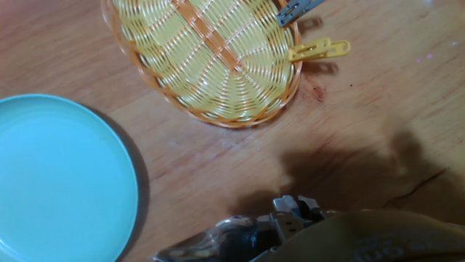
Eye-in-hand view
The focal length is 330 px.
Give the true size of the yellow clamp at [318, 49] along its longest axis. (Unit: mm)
~55 millimetres
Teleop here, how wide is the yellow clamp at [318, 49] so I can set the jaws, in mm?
~16 millimetres
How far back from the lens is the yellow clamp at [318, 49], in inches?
~10.5 inches
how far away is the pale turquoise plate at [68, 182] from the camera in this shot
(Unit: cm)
~35.0 centimetres
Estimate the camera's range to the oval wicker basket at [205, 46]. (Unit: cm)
~33.7 centimetres
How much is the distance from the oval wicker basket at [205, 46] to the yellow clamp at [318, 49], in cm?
~12.2 centimetres
